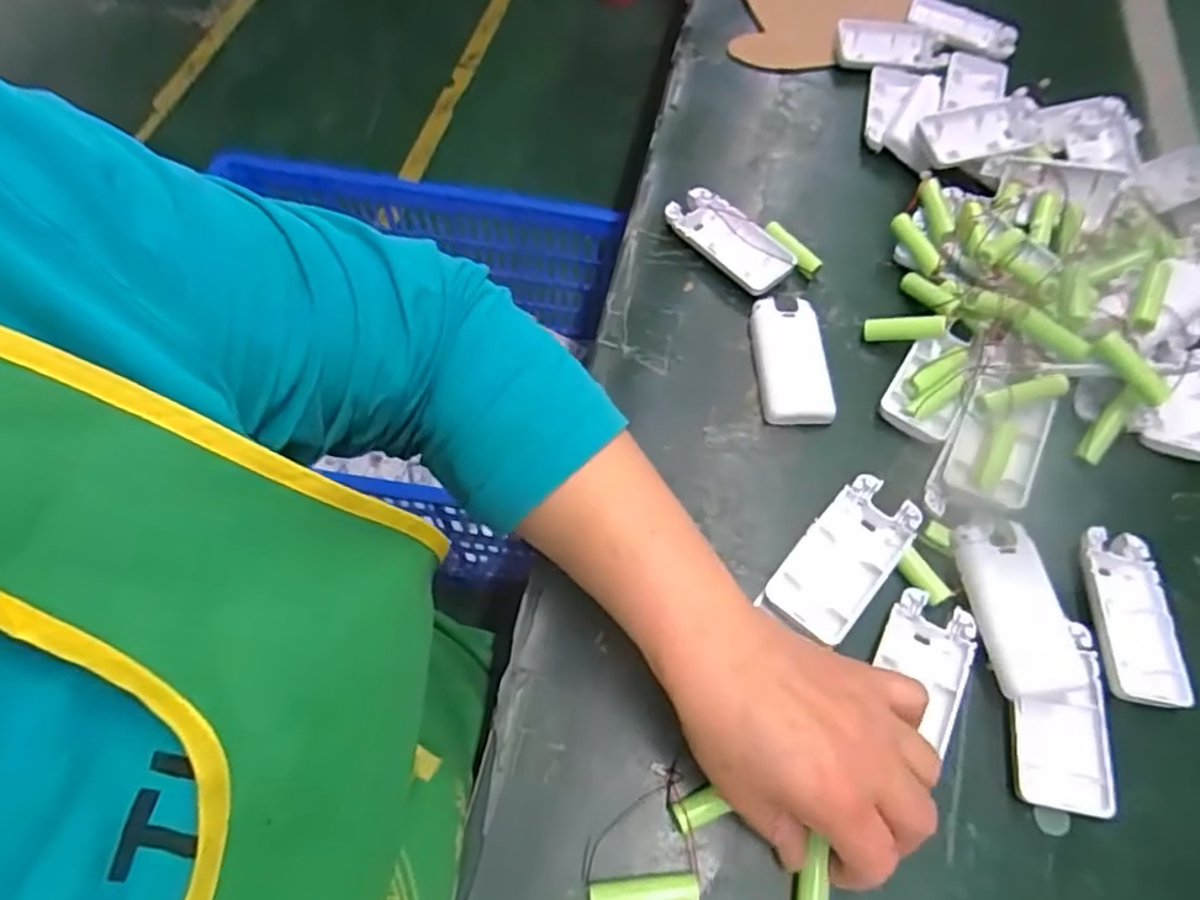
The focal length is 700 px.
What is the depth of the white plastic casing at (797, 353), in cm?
44.3
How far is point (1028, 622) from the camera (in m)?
0.36
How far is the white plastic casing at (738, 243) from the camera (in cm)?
48.3
